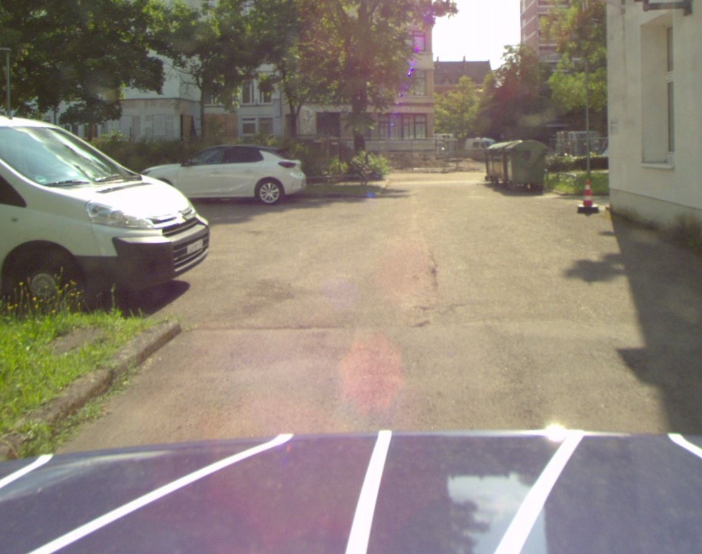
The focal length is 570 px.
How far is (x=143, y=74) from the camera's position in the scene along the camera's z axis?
19.8 meters

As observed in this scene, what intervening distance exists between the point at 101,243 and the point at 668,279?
6.10 metres

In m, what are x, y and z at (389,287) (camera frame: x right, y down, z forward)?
(0.48, 0.09, 6.91)

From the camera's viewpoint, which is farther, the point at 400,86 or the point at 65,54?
the point at 65,54

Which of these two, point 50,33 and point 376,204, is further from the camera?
point 50,33

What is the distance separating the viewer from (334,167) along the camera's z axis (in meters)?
22.4

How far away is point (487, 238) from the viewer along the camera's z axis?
32.0 feet

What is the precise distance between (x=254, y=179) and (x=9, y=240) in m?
8.37

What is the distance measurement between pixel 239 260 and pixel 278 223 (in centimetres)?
330

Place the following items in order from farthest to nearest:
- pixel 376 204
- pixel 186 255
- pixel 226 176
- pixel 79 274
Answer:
pixel 376 204 → pixel 226 176 → pixel 186 255 → pixel 79 274

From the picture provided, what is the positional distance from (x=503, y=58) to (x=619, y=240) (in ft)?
183

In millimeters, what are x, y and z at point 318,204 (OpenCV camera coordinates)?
(-799, -1885, 14429)

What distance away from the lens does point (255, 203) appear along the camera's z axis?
14773mm

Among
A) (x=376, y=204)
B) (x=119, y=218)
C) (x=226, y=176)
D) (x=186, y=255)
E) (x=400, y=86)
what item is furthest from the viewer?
(x=400, y=86)

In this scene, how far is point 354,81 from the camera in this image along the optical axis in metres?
19.3

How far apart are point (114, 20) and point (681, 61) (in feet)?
60.8

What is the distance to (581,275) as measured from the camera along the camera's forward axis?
23.0 feet

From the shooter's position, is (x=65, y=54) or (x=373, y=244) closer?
(x=373, y=244)

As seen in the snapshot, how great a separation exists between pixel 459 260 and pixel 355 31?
13211mm

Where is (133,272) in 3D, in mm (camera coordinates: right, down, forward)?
(-1836, -78, 5077)

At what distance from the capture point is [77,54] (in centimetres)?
1905

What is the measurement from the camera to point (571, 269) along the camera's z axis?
7.31 meters

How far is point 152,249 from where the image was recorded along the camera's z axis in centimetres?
526
